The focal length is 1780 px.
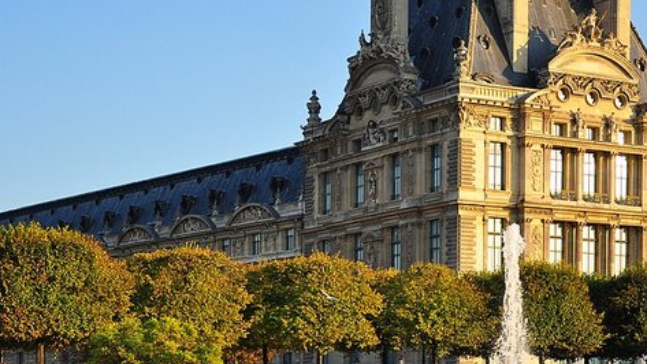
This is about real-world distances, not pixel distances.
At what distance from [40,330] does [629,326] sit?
26049 mm

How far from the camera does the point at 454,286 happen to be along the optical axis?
7542 cm

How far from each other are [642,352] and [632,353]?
434 millimetres

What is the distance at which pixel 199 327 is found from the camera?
67.8 m

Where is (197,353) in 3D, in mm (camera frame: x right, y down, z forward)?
(-4236, 5782, 60205)

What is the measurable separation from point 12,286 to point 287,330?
11.3 meters

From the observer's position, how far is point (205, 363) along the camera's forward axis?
60447 mm

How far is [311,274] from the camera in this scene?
74.8 meters

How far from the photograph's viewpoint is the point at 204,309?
71.5 metres

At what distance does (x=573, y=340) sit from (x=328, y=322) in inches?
427

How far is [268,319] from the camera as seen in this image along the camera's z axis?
74.1 meters

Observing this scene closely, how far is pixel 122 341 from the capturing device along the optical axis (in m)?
60.1

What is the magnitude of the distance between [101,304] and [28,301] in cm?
288

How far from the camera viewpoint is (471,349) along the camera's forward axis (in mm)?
75575

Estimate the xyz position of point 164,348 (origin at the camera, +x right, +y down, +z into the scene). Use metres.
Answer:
(-5.27, 5.52, 59.42)

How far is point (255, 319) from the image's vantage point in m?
73.8

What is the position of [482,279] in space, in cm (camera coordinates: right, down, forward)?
(692, 427, 7770)

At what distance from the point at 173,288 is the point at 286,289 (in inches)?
188
